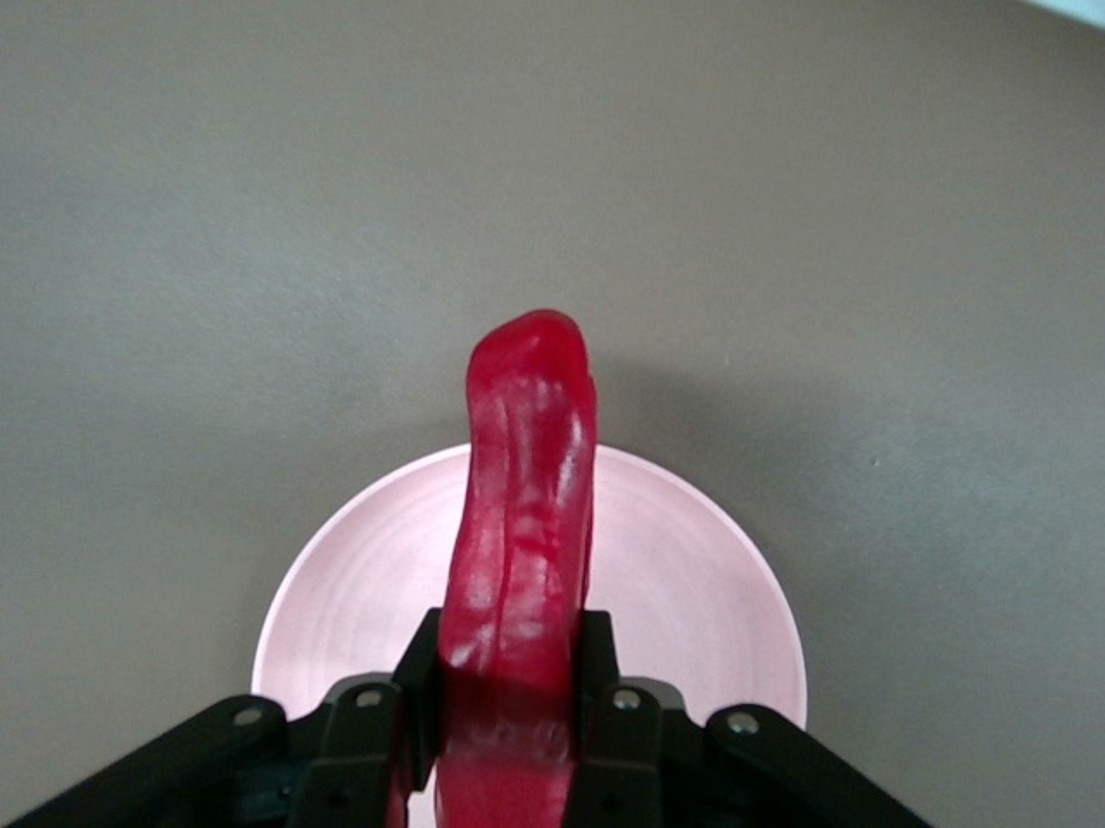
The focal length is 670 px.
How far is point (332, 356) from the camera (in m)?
0.250
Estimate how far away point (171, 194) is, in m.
0.244
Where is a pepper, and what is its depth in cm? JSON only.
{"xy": [508, 633], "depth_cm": 12.9}
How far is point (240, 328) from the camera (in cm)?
24.8
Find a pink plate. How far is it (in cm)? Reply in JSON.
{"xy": [693, 595], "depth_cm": 25.1}
